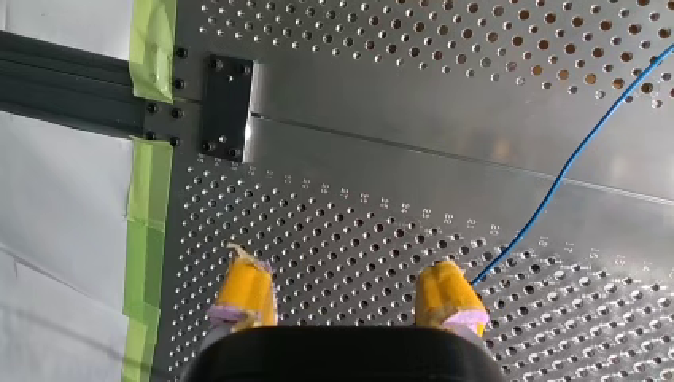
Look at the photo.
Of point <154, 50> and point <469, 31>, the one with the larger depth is point <154, 50>.
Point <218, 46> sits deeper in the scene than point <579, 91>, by 0.090 meters.
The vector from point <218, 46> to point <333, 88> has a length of 0.124 meters.
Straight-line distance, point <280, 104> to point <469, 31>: 0.182 meters.
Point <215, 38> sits 0.466 meters from the camera.
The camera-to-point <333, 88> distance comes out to 0.439 meters.
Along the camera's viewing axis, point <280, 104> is 0.459 meters out.
